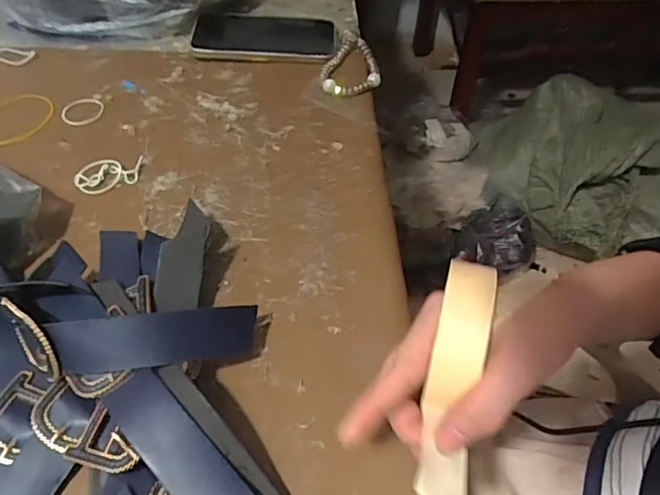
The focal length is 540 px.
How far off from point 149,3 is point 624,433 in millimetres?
610

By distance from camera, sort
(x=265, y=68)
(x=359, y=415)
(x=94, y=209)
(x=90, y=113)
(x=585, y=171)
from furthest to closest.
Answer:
(x=585, y=171) → (x=265, y=68) → (x=90, y=113) → (x=94, y=209) → (x=359, y=415)

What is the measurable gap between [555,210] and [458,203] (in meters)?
0.206

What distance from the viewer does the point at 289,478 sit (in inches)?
12.21

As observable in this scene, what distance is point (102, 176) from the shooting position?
0.464 m

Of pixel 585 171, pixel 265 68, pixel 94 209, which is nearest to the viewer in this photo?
pixel 94 209

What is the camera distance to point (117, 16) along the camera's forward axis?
0.582 metres

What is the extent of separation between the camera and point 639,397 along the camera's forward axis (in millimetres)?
662

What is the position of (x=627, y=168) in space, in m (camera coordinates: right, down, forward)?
(0.637, -0.169, 1.159)

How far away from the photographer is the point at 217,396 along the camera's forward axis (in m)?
0.340

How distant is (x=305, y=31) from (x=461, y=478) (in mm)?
542

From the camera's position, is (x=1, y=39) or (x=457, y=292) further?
(x=1, y=39)

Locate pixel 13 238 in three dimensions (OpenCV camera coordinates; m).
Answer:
(-0.231, -0.007, 0.387)

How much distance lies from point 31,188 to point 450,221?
3.174ft

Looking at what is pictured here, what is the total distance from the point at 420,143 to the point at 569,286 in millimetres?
1069

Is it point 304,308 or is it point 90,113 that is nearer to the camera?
point 304,308

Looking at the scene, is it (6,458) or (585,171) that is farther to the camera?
(585,171)

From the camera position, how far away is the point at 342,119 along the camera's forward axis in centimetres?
51.4

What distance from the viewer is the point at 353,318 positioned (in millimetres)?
382

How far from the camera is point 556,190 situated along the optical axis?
1220 mm

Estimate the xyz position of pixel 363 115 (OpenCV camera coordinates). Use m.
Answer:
(0.033, -0.130, 0.527)

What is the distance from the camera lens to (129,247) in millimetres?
398

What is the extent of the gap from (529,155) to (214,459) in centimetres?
111.6
